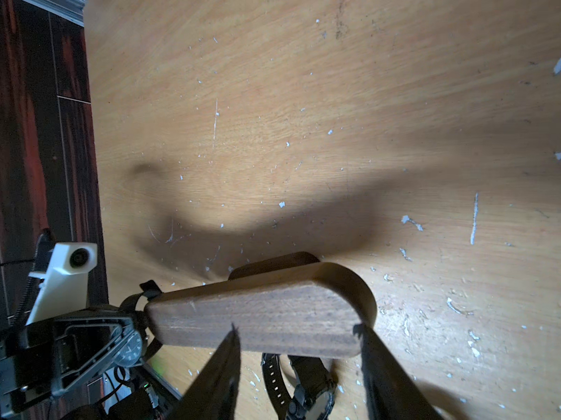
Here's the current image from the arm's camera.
From the camera, how far is the spot at pixel (532, 242) (cm)? Round it. Number only.
13

Which is more close to camera, the spot at pixel (491, 138) or the spot at pixel (211, 153)?
spot at pixel (491, 138)

Does the spot at pixel (532, 32) appear deeper in the image than the spot at pixel (33, 309)?
no

What's nearer the camera in this picture, the spot at pixel (122, 17) or the spot at pixel (202, 255)?
spot at pixel (202, 255)

Now find how far the spot at pixel (491, 138) is from the spot at pixel (33, 309). Use cm. Round it. Number only.
40

